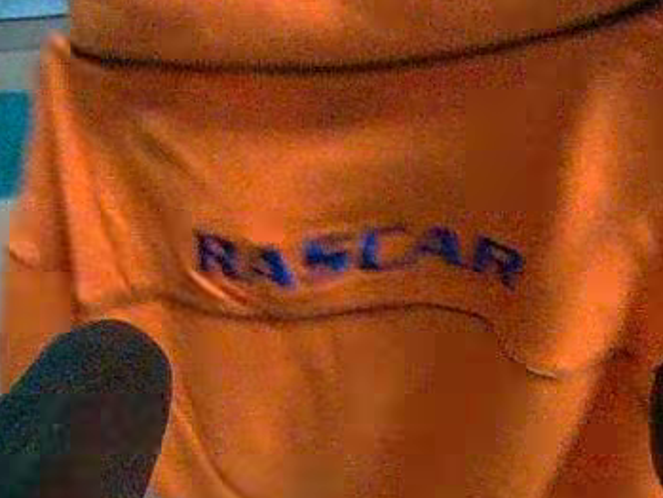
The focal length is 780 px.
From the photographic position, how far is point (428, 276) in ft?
1.110

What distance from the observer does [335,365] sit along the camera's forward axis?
38.4 cm

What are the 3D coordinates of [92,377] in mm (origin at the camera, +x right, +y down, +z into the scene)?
(-25, 14, 83)

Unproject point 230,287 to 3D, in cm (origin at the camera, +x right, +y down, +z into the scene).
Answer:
(-4.6, 1.8, 36.1)

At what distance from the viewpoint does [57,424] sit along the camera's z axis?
0.074 m

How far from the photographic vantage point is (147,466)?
0.325ft

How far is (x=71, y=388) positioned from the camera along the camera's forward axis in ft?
0.261

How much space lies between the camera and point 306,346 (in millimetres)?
380

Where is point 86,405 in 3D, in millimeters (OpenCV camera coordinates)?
(-25, 16, 79)

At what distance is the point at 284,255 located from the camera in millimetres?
341

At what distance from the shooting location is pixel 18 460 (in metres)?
0.068

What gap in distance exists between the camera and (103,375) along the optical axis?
0.278ft
